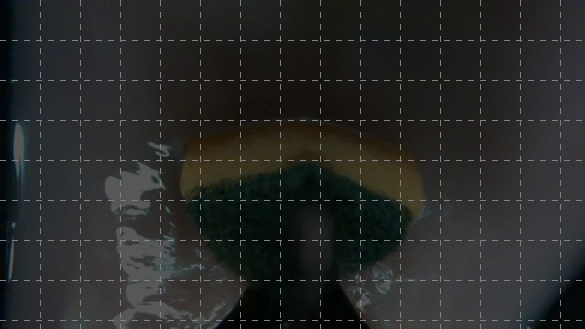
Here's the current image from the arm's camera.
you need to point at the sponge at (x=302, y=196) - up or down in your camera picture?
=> up
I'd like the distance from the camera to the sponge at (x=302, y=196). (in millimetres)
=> 71
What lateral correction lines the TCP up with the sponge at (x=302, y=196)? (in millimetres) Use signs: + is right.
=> 3
